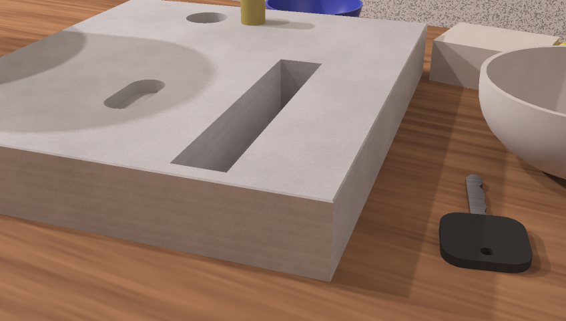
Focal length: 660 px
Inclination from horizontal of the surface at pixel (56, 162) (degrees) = 90
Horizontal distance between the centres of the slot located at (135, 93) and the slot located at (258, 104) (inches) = 2
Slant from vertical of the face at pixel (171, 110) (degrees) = 90
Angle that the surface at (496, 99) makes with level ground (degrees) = 89
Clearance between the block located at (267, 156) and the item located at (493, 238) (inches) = 1
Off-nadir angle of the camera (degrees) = 63
